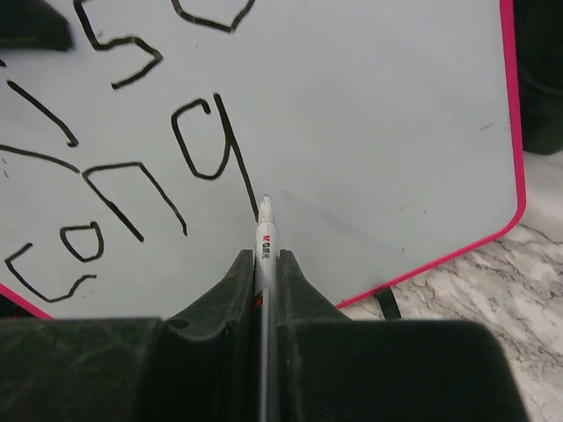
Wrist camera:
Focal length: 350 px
(1) What's the depth of the point at x=160, y=89 in this frame?
Solution: Around 17.7cm.
(2) depth of the point at x=318, y=122
Solution: Around 20.0cm.
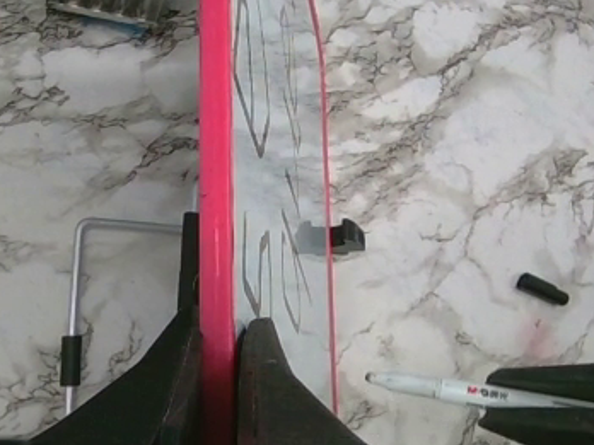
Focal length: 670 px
(3) What's the depth of the point at x=53, y=203 in this frame?
Solution: Around 35.6cm.
(4) depth of the point at x=512, y=270
Solution: Around 49.1cm.
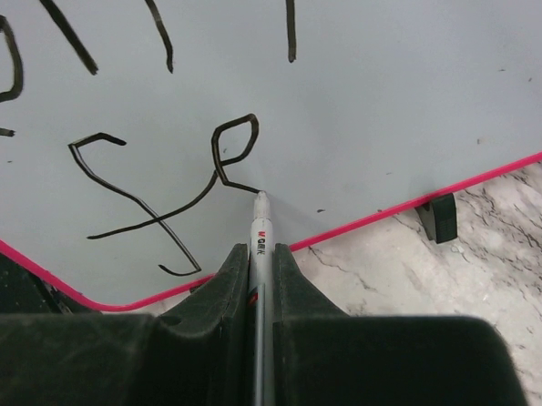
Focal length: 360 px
(5) What's the depth of the point at x=125, y=264 in this frame?
Solution: Around 20.9cm.
(6) depth of the point at x=373, y=304
Solution: Around 22.7cm.
